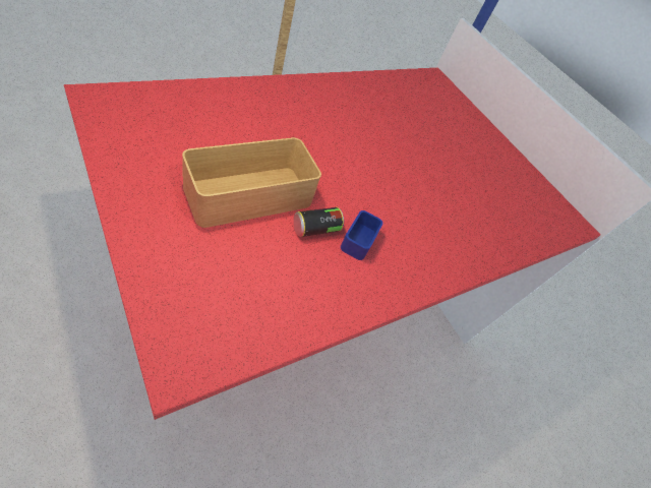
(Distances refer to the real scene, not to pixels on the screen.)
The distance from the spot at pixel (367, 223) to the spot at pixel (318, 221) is 166mm.
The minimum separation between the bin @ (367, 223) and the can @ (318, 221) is 17mm.
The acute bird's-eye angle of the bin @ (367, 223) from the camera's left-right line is 64°.
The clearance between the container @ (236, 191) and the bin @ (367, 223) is 131mm.
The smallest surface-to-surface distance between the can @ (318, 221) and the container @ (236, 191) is 39mm.
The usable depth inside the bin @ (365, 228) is 48mm.
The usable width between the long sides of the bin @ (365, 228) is 60mm.
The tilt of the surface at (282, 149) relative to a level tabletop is 90°.
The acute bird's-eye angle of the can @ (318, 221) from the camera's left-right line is 21°.
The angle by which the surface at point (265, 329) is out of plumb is 90°.
